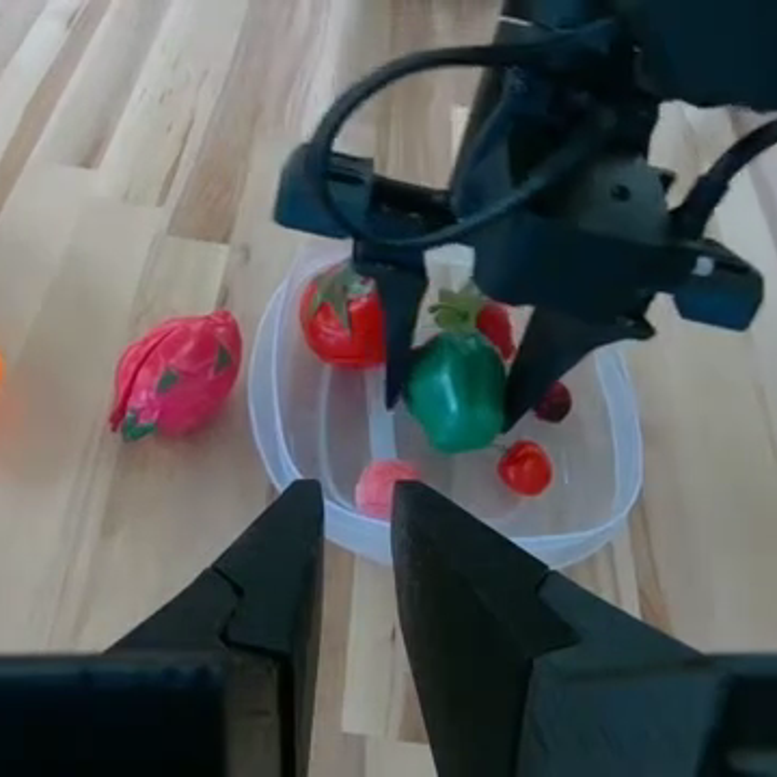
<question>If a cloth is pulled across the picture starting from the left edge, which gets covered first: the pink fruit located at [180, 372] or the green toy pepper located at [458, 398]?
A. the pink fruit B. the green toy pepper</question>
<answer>A.</answer>
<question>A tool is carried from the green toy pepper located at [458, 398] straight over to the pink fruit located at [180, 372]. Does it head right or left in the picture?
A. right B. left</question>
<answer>B.</answer>
